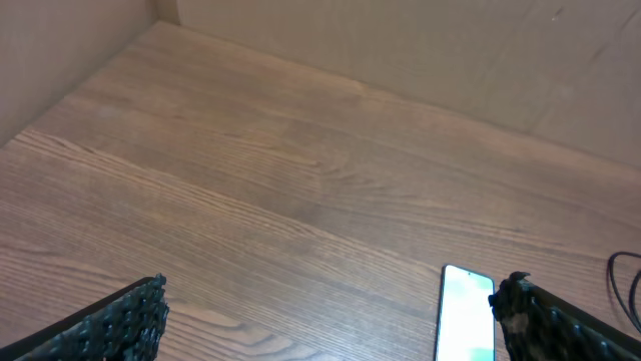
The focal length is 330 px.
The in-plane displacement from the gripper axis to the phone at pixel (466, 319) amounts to 20.1 cm right and 29.6 cm down.
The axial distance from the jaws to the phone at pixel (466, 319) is 24.7 cm.
